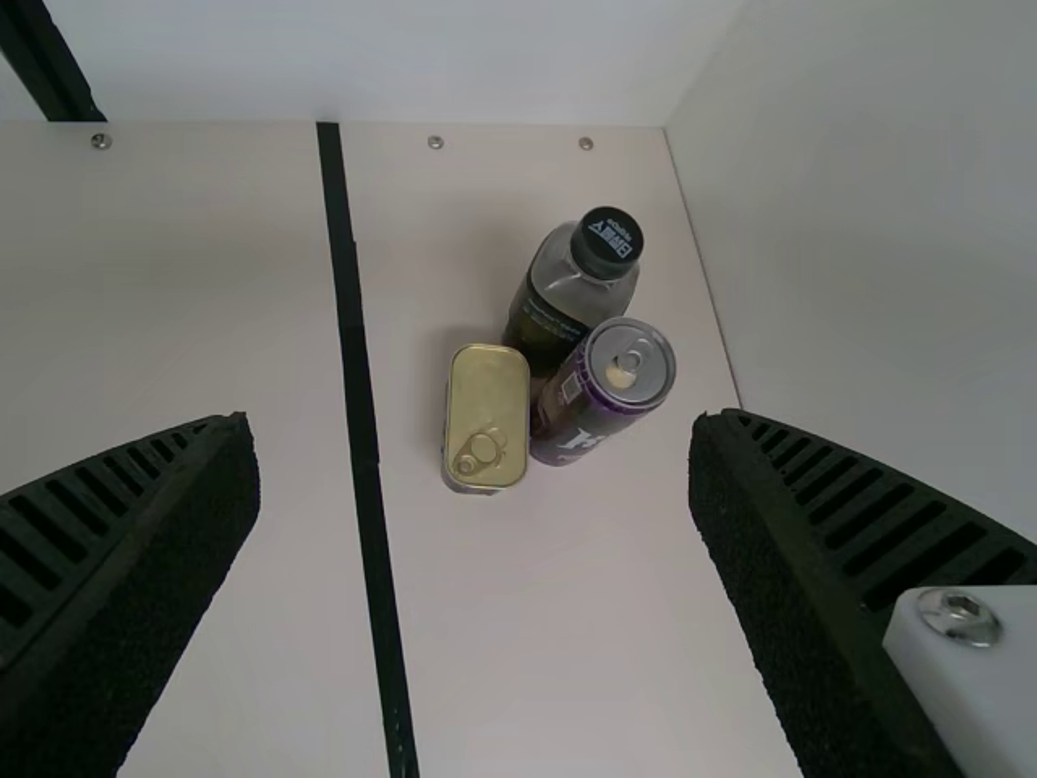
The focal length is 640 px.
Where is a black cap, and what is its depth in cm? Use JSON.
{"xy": [606, 243], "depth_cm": 35.9}
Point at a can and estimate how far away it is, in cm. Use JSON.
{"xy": [618, 376], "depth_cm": 35.2}
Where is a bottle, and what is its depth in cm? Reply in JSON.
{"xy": [580, 279], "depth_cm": 37.9}
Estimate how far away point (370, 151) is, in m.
0.533
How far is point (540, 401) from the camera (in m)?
0.439
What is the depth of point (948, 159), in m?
0.346
